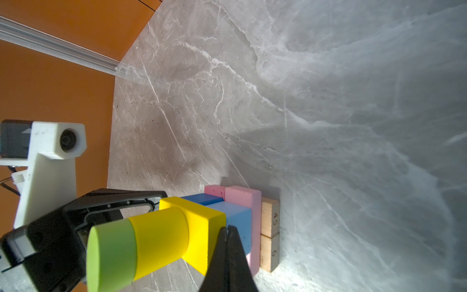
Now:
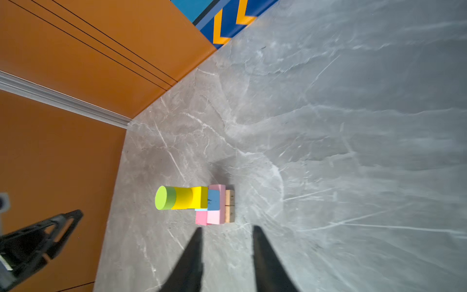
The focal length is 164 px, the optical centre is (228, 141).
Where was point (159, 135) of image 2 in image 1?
[149, 83]
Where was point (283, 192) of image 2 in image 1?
[455, 256]
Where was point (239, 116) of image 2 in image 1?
[296, 33]
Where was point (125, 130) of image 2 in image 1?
[113, 77]
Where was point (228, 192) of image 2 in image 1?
[267, 207]
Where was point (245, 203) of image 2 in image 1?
[308, 238]
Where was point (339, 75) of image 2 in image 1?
out of view
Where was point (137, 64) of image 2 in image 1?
out of view
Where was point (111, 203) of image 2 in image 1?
[108, 167]
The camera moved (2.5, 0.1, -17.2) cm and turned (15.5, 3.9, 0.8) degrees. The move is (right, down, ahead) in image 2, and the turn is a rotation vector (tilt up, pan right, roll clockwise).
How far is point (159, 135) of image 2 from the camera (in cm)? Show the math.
In image 1: (149, 83)
Lens distortion: small
Without the rotation = (149, 83) rotated by (-15.5, -3.9, -0.8) degrees = (139, 130)
Shift in x = 139 - 159 = -20 px
Pixels from centre = 139 - 228 = -89 px
Depth = (focal length · move right - pixels from centre · move ahead) / shift = (164 · 2.5 - (-89) · (-17.2)) / (-20) = (410 - 1530.8) / (-20) = -1120.8 / (-20) = 56.0 cm
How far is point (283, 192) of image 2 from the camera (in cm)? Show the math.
In image 1: (455, 256)
Lens distortion: small, but non-square pixels can throw off triangulation
Depth ≈ 24.2 cm
